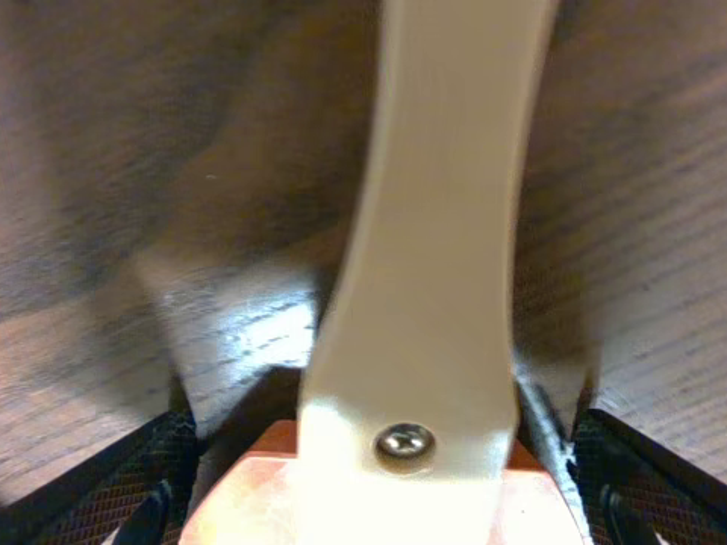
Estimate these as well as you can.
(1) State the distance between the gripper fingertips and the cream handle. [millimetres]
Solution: 35 millimeters
